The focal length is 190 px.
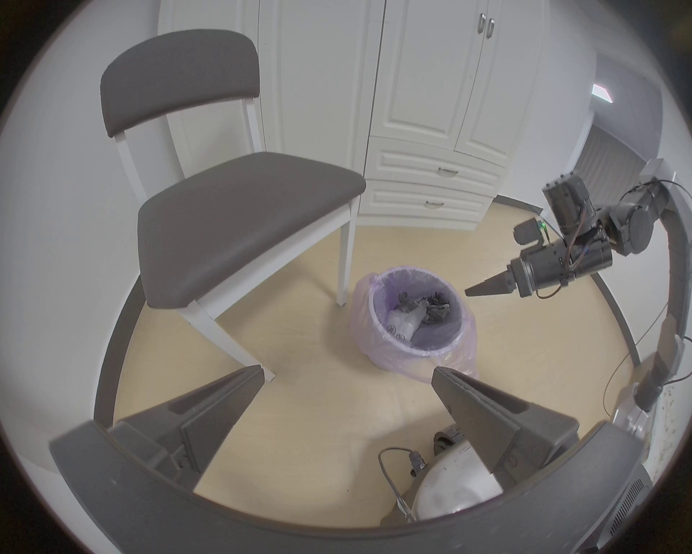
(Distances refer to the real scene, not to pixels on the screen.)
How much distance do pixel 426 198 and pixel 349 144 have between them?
18.40 inches

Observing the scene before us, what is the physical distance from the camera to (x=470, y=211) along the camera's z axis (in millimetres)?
926

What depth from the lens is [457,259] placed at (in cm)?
86.0

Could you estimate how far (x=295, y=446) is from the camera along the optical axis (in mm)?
366

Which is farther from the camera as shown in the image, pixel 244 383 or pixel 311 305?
pixel 311 305

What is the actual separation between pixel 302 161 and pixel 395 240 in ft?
2.139

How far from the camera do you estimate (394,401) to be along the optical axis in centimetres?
45.9

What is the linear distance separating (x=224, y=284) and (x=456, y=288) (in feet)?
2.716

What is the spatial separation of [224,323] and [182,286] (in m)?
0.513

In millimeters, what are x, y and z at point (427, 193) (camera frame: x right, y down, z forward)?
(407, -418, 831)

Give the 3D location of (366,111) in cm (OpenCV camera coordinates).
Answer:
(7.6, -60.7, 53.8)

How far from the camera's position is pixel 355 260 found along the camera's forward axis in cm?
80.8

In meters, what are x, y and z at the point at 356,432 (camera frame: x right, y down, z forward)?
(0.031, 0.403, 0.404)

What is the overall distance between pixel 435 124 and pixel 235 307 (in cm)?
105.6

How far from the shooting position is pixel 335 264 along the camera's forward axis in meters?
0.777

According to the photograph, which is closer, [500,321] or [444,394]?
[444,394]

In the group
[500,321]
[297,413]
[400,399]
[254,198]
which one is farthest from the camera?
[500,321]

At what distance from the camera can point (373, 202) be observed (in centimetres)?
86.0

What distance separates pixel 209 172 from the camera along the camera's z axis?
32.8 centimetres

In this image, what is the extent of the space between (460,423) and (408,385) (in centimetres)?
51.8

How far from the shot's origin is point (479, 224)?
1135mm

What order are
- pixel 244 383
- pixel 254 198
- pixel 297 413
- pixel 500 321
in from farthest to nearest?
pixel 500 321 > pixel 297 413 > pixel 254 198 > pixel 244 383

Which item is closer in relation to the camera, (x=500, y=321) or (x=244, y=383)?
(x=244, y=383)
